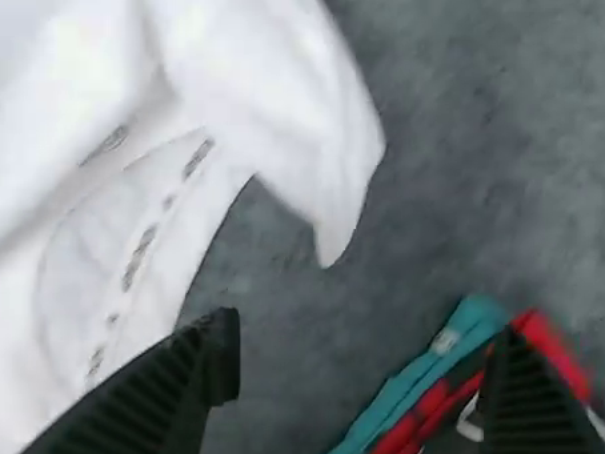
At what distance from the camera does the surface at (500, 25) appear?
approximately 0.259 meters
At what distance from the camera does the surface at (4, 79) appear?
approximately 0.198 meters
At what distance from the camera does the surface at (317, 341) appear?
approximately 0.246 meters
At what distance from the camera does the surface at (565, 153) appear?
approximately 0.277 meters
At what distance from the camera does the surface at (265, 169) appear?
approximately 0.226 meters
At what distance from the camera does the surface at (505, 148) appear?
approximately 0.266 meters
